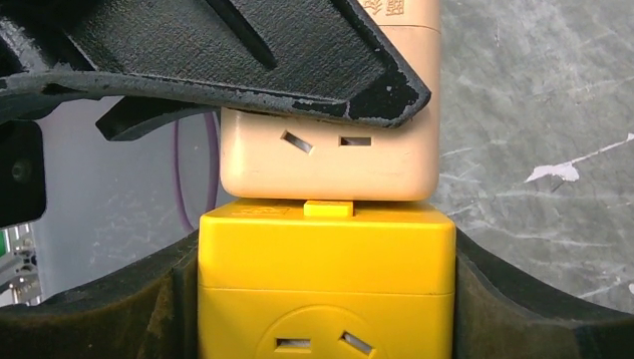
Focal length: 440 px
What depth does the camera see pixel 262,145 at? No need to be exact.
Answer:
Roughly 10 centimeters
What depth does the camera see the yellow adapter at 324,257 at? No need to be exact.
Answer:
Roughly 9 centimeters
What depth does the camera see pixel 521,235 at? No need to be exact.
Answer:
Roughly 28 centimeters
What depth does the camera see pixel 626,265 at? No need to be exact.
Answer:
Roughly 25 centimeters
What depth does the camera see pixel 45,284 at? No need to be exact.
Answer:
Roughly 61 centimeters
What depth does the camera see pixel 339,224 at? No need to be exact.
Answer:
Roughly 9 centimeters
